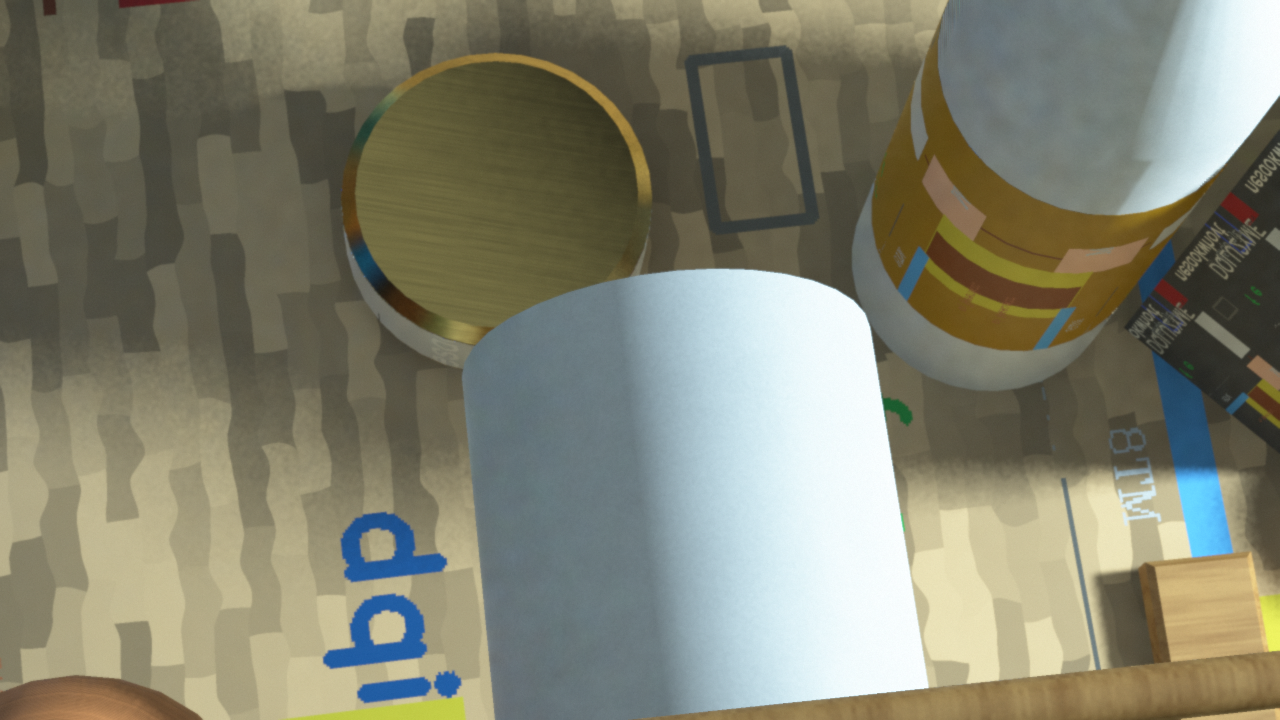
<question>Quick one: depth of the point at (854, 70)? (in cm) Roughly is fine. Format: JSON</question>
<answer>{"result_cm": 79}</answer>
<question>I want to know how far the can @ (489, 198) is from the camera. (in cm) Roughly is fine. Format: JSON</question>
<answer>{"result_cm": 74}</answer>
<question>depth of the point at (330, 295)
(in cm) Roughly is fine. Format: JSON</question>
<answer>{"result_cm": 76}</answer>
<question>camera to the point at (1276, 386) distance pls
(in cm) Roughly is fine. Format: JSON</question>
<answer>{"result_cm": 73}</answer>
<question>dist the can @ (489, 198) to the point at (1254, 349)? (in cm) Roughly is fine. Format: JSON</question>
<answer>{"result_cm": 21}</answer>
